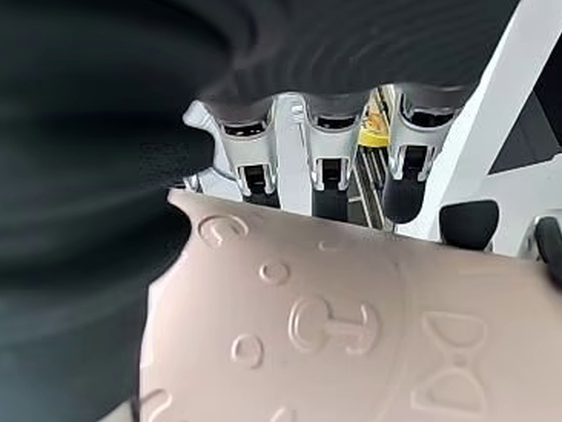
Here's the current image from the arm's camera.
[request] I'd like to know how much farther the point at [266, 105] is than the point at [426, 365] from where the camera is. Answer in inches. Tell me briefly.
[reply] Approximately 1.6 inches.
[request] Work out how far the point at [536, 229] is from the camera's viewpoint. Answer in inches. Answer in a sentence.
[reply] It's 4.4 inches away.
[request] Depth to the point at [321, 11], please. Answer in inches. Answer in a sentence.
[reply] The camera is 2.8 inches from the point at [321, 11].
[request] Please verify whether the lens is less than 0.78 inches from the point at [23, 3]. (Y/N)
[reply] N.
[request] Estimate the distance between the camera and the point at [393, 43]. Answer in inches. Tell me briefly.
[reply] Somewhere near 3.3 inches.
